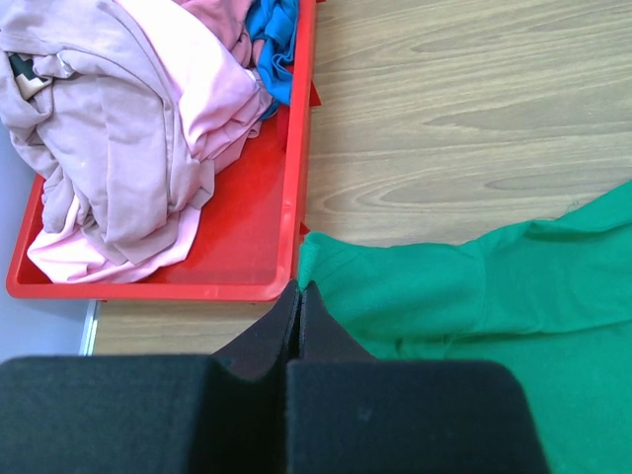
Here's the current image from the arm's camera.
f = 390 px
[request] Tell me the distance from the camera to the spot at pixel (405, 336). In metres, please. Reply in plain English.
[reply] Approximately 0.320 m.
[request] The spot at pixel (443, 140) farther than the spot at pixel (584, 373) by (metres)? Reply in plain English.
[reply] 0.087 m.
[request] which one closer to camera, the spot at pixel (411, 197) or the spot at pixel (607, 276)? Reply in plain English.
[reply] It looks like the spot at pixel (607, 276) is nearer.
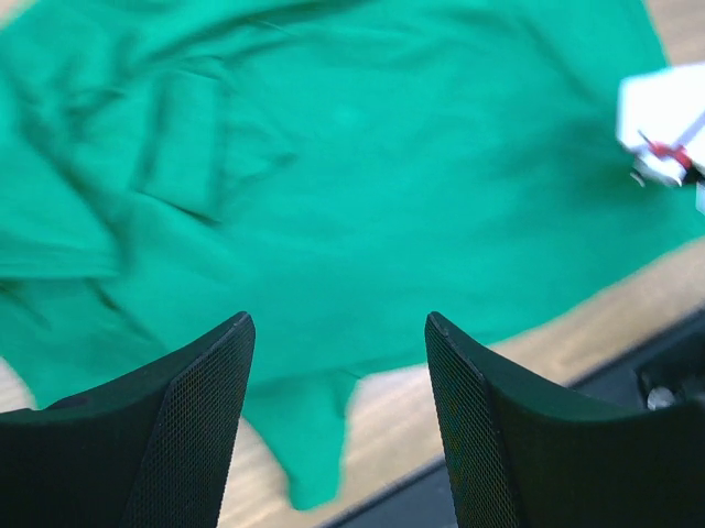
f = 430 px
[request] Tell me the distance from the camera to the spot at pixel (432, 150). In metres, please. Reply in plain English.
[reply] Approximately 0.313 m.
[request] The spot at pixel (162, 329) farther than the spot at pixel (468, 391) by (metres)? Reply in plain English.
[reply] 0.159 m.
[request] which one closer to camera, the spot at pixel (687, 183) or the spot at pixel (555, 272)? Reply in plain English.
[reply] It looks like the spot at pixel (687, 183) is nearer.
